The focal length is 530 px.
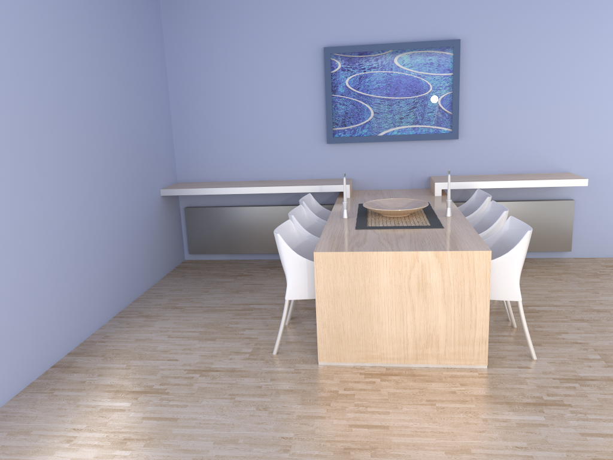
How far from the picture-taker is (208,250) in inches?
221

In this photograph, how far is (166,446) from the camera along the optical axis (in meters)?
2.53

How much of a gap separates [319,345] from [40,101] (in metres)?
2.30

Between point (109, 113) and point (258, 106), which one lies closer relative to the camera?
point (109, 113)

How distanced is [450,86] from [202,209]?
2728 millimetres

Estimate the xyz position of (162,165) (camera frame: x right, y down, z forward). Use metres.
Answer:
(-1.41, -0.63, 5.18)

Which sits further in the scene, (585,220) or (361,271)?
(585,220)

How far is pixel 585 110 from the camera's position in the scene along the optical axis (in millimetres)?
4900

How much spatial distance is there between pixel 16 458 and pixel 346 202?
2.57 meters

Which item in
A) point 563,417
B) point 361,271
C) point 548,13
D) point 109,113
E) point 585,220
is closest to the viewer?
point 563,417

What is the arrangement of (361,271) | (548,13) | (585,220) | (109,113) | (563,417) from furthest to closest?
(585,220)
(548,13)
(109,113)
(361,271)
(563,417)

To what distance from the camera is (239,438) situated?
2564 millimetres

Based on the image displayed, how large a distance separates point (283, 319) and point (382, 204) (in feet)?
4.47

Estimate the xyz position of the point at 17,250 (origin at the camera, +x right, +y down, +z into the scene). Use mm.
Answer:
(-1682, 117, 3091)

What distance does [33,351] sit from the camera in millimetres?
3218

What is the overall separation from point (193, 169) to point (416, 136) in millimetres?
2278

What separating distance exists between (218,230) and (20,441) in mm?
3146

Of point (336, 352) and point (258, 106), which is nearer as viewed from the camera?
point (336, 352)

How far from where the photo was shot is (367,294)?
3.12 m

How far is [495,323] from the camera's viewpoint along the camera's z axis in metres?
3.75

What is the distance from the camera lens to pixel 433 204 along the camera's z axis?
4398 mm

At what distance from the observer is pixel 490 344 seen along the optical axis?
3440mm

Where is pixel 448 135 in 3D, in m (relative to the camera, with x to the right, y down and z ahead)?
(1.35, -0.90, 5.03)
